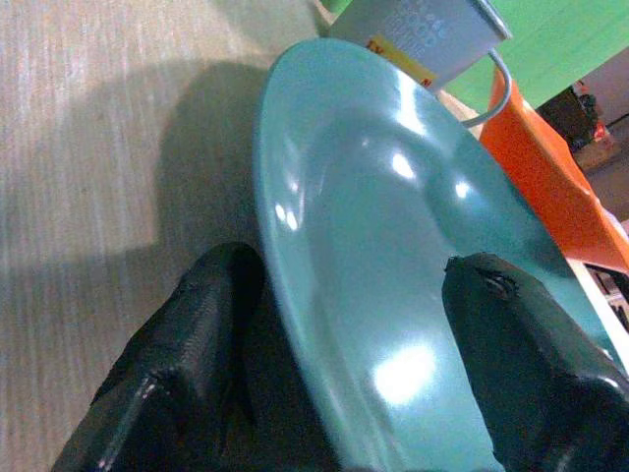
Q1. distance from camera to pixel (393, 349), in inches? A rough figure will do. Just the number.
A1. 5

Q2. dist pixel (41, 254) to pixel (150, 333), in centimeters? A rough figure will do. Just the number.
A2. 3

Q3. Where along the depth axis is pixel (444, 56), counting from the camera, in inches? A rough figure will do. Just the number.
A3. 8

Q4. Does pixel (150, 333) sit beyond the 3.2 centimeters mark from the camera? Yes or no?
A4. Yes

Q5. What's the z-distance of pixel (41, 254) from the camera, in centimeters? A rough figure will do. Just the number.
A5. 8

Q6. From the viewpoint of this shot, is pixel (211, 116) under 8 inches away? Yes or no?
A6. Yes

